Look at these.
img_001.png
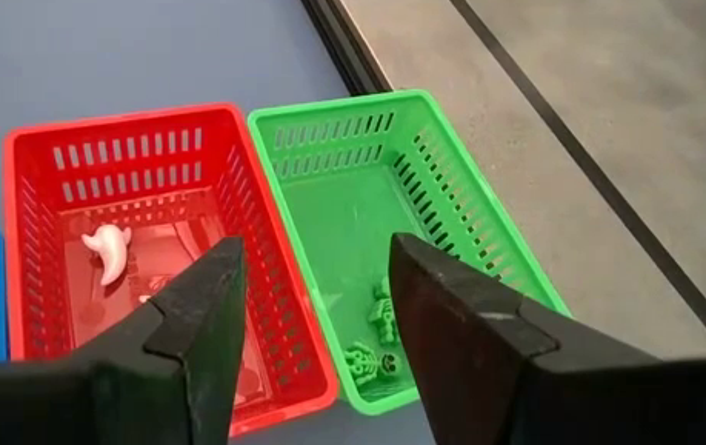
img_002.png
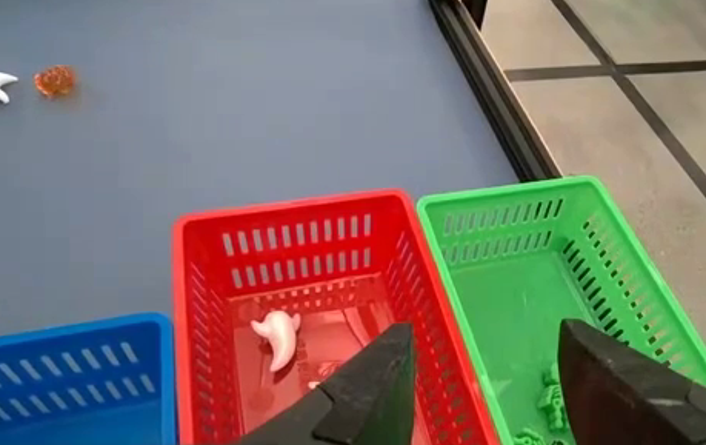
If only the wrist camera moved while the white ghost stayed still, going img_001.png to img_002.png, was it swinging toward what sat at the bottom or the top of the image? The top.
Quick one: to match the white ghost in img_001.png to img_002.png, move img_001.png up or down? Down.
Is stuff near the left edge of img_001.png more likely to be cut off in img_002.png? No.
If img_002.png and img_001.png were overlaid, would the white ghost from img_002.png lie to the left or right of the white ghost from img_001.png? Right.
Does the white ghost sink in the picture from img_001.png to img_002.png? Yes.
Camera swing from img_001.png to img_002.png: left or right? Left.
